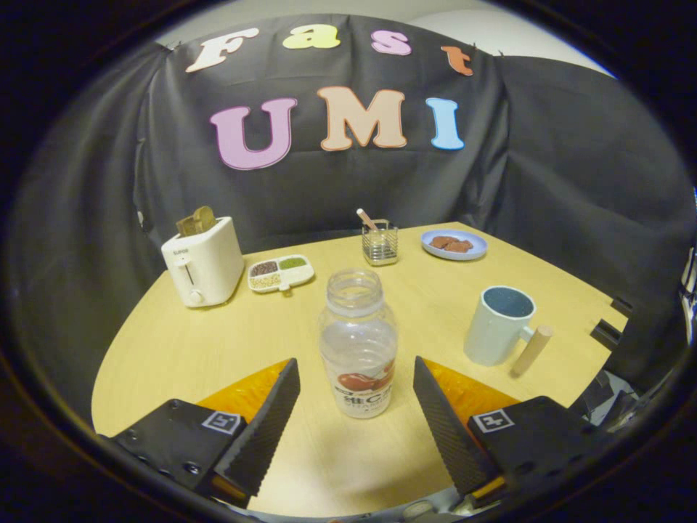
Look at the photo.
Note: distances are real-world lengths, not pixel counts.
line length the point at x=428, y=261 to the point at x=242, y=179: 698 millimeters
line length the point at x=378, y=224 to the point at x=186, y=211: 718 millimeters
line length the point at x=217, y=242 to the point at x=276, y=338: 254 millimeters
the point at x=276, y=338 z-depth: 356 millimeters
